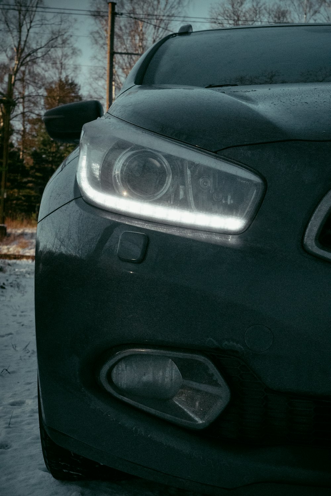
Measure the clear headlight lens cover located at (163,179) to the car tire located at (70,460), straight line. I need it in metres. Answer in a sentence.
distance from the clear headlight lens cover located at (163,179) to the car tire located at (70,460) is roughly 0.83 m
